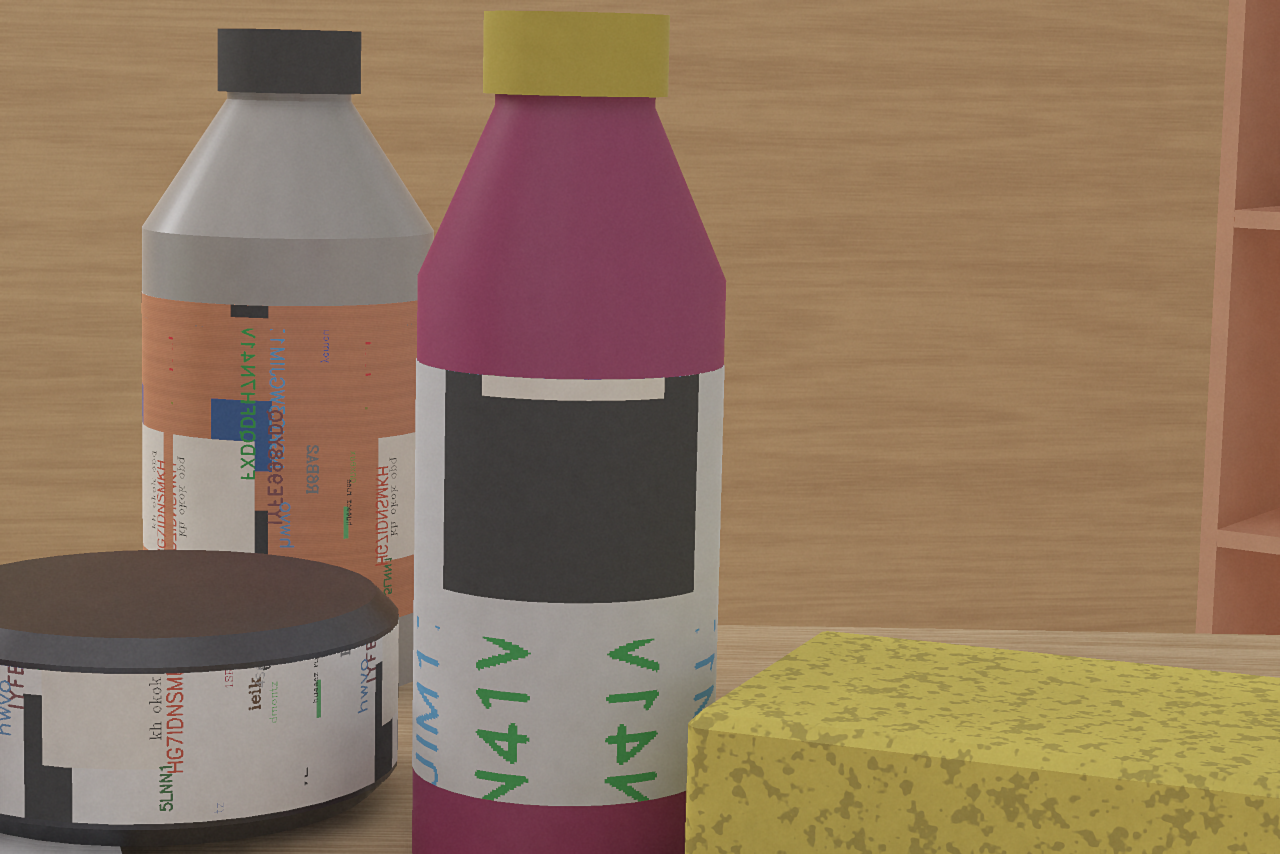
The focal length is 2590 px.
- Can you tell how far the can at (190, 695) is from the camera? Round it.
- 42 centimeters
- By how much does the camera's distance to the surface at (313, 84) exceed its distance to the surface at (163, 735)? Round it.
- 11 centimeters
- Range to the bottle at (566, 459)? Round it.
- 40 centimeters
